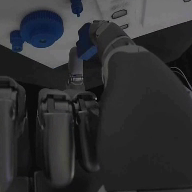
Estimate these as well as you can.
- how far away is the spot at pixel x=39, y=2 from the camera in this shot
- 13.3 cm
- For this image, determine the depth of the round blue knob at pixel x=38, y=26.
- 15.2 cm
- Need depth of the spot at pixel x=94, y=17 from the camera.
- 18.4 cm
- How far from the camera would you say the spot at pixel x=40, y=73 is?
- 34.0 cm
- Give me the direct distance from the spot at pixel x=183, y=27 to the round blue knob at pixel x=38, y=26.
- 33.1 cm
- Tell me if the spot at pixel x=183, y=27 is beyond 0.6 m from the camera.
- No
